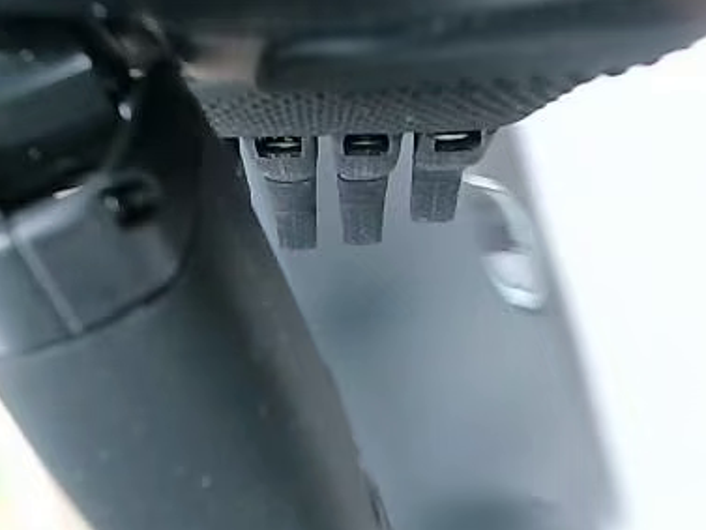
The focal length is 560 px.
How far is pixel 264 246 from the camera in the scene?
0.075 metres

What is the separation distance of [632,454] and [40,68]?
66.2cm

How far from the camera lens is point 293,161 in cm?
13.2

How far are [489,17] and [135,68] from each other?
0.036m

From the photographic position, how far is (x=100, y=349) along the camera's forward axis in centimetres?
5.9

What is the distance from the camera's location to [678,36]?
0.209 feet

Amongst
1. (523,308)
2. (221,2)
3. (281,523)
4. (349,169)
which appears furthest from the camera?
(523,308)

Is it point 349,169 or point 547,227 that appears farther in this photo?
point 547,227

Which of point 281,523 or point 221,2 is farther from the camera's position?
point 281,523

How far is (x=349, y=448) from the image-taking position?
0.090 meters

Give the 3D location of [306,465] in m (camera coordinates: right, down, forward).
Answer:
(-0.007, 0.028, 0.078)

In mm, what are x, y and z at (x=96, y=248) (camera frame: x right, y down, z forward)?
(-26, -2, 55)

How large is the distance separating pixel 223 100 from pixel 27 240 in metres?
0.031

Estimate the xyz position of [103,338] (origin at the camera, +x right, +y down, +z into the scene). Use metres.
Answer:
(-0.027, 0.008, 0.058)

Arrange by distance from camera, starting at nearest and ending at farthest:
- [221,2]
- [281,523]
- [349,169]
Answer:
[221,2]
[281,523]
[349,169]

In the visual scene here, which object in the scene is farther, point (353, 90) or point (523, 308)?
point (523, 308)

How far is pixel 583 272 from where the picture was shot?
595mm

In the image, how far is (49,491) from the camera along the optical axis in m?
0.210

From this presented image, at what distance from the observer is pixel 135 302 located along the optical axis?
0.058 meters

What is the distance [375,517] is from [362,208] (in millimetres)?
94

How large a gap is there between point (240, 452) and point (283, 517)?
14mm

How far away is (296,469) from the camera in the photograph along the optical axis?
7.7 cm

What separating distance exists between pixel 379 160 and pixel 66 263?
0.097m
